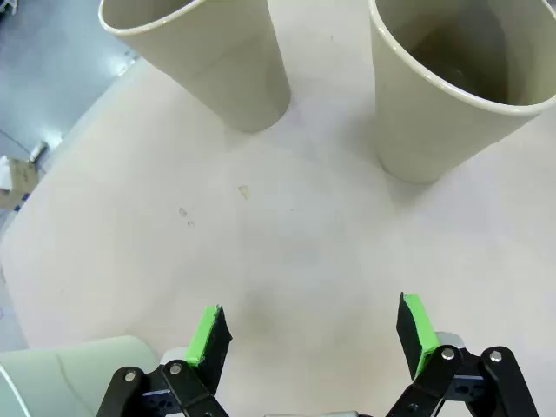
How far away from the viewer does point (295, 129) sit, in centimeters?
26.2 cm
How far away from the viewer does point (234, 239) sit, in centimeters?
26.1 cm
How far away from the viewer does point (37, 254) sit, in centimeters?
31.8 cm
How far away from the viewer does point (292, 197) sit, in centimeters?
25.5 cm
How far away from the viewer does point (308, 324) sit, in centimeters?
24.0 cm
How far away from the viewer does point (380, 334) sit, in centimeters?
22.6 cm
